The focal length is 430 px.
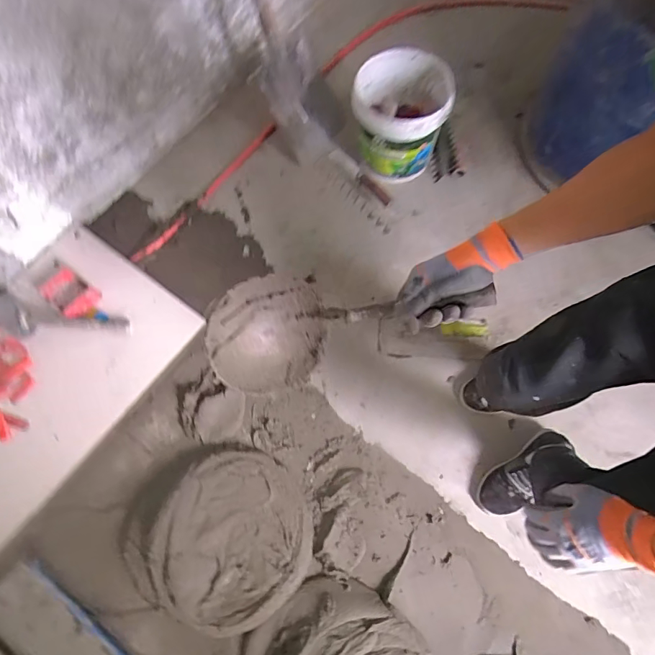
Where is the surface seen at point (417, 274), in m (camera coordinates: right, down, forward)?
(0.111, -0.065, 0.535)

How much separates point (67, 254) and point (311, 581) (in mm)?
980

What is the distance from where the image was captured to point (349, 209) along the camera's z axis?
1.219m

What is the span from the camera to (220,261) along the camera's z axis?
3.879 ft

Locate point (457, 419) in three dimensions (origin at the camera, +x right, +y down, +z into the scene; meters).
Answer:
(0.309, 0.218, 1.017)

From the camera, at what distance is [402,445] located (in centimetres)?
101.1

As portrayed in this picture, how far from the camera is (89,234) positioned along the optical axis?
117.4 cm

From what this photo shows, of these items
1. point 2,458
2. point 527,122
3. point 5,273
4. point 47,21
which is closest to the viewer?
point 47,21

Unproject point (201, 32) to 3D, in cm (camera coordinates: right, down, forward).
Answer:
(-33.0, -77.8, 116.2)

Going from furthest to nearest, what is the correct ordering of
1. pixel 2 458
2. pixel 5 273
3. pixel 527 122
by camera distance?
1. pixel 527 122
2. pixel 5 273
3. pixel 2 458

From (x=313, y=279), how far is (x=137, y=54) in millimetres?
675

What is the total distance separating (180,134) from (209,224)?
0.309m

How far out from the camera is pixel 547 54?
4.072ft

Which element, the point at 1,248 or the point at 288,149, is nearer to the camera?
the point at 1,248

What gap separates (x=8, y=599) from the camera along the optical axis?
92.2 centimetres

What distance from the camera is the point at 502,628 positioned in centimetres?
87.3

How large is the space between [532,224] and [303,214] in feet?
2.786

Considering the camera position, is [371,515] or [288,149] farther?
[288,149]

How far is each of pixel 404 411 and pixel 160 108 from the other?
102.3 cm

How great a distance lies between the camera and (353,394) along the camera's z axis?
41.72 inches

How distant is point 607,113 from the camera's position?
3.000ft

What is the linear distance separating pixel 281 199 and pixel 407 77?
458 millimetres

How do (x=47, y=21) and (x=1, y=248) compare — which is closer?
(x=47, y=21)
